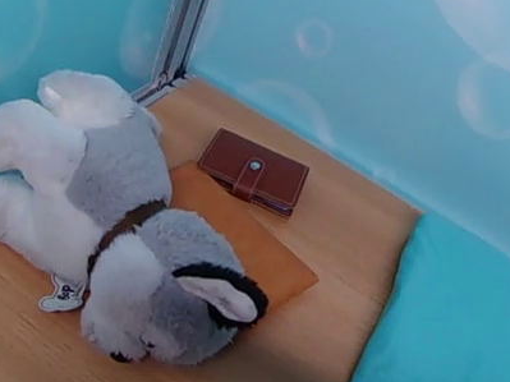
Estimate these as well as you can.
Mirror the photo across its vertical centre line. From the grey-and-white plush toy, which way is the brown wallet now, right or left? left
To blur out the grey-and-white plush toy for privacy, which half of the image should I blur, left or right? left
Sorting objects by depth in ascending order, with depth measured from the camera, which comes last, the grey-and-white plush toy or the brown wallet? the brown wallet
